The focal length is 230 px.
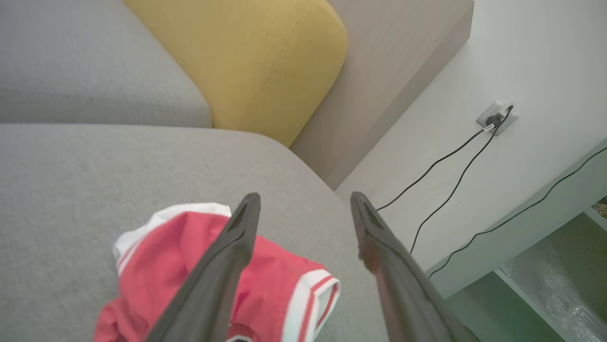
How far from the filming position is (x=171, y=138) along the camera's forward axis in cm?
32.5

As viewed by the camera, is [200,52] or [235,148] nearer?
[235,148]

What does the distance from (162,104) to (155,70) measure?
94 mm

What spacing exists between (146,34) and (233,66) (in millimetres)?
280

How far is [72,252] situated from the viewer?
0.516 ft

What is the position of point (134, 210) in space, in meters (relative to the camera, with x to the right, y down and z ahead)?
(-0.156, 0.027, 0.210)

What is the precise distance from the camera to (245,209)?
0.09 metres

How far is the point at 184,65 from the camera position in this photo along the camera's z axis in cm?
57.1

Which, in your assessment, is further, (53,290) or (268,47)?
(268,47)

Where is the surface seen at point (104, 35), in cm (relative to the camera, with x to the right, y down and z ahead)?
(-40.4, -29.7, 44.5)

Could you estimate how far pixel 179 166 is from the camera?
0.29 meters

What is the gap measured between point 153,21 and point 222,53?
0.860 ft

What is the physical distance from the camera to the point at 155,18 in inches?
23.32

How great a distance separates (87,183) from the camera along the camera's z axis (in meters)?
0.20

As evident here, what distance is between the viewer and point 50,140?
0.21 meters

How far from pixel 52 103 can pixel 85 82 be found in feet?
0.19

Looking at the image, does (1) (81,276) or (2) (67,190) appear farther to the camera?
(2) (67,190)

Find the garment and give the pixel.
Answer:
(156, 247)
